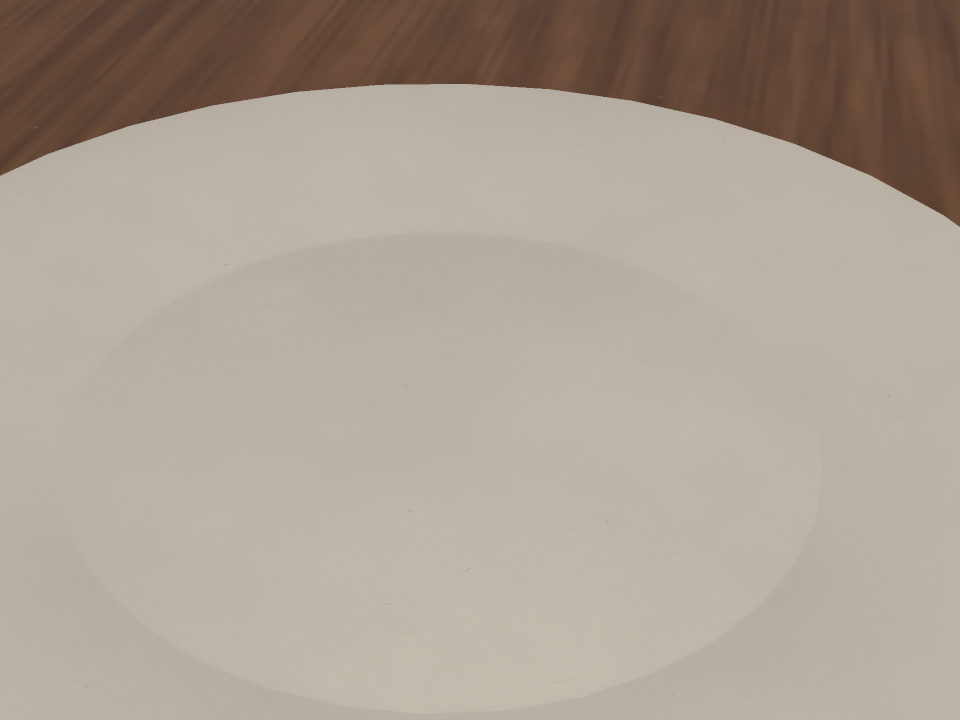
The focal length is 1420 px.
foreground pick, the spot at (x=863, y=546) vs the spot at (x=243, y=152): the spot at (x=863, y=546)
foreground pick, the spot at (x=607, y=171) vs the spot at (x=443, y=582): the spot at (x=443, y=582)
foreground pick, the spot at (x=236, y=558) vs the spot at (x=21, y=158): the spot at (x=236, y=558)
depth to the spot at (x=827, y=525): 9.1 inches
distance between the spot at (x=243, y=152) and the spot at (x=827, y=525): 6.2 inches
